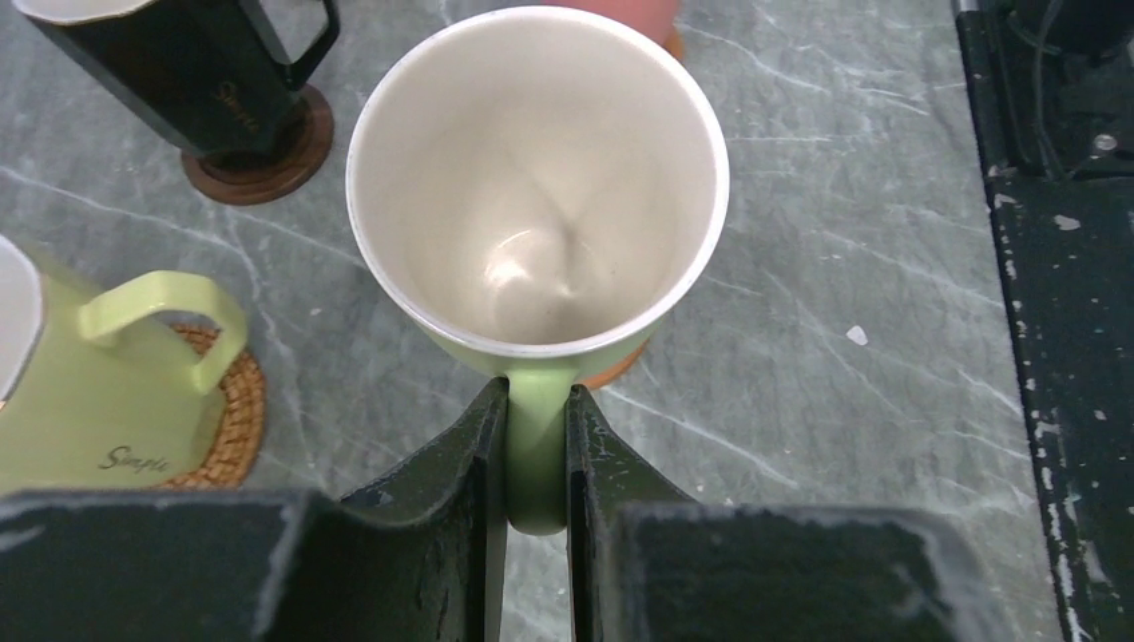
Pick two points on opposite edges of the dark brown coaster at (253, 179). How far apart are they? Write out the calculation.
Physical size ≈ 8.3 cm
Edge pixels: (202, 192), (332, 120)
Size in pixels = sqrt((332 - 202)^2 + (192 - 120)^2) = 149 px
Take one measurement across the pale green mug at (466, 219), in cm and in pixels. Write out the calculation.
Physical size ≈ 7.4 cm
Edge pixels: (348, 155), (657, 324)
Size in pixels = sqrt((657 - 348)^2 + (324 - 155)^2) = 352 px
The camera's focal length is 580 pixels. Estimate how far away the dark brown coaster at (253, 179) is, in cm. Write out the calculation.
Depth = focal length * physical size / size in pixels = 580 * 8.3 / 149 = 32.3 cm
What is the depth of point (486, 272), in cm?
18.3
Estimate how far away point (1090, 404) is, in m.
0.263
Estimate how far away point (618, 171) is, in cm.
16.0
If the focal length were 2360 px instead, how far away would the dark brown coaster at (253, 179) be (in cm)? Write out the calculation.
Depth = focal length * physical size / size in pixels = 2360 * 8.3 / 149 = 131.5 cm
